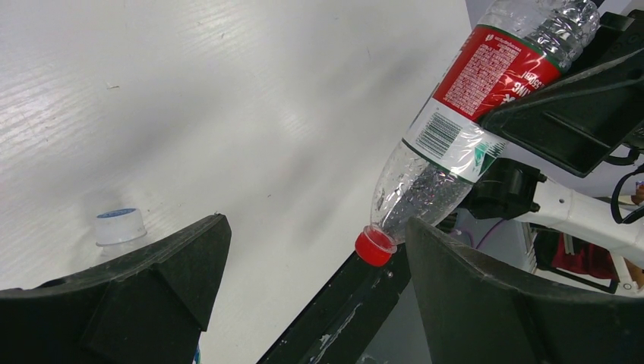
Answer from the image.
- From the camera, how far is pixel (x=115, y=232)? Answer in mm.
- Close to 223 mm.
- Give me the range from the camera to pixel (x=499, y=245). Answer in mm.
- Roughly 782 mm from the viewpoint.
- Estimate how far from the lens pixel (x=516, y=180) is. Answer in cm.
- About 45.6 cm.
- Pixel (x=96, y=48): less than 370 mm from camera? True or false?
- True.
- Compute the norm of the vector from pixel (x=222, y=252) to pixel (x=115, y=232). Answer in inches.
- Looks like 5.1 in.
